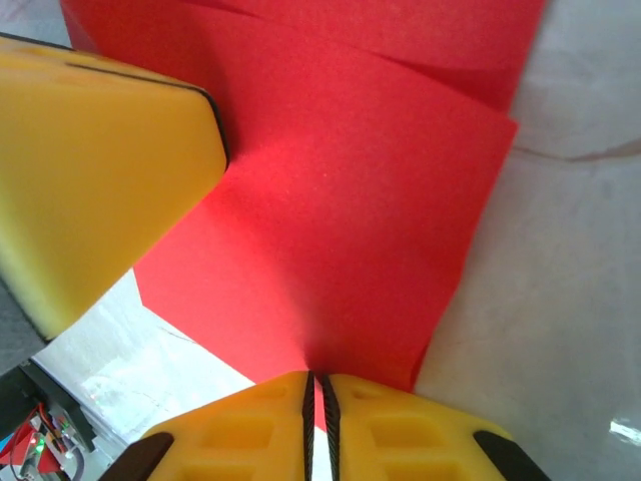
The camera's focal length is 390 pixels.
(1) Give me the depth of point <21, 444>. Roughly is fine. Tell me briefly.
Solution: The camera is 394 mm from point <21, 444>.
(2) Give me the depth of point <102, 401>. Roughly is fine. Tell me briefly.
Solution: The camera is 265 mm from point <102, 401>.
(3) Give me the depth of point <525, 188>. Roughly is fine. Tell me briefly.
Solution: The camera is 48 mm from point <525, 188>.
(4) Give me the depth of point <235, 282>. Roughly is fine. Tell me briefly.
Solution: The camera is 94 mm from point <235, 282>.
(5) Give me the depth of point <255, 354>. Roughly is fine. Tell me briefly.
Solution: The camera is 105 mm from point <255, 354>.
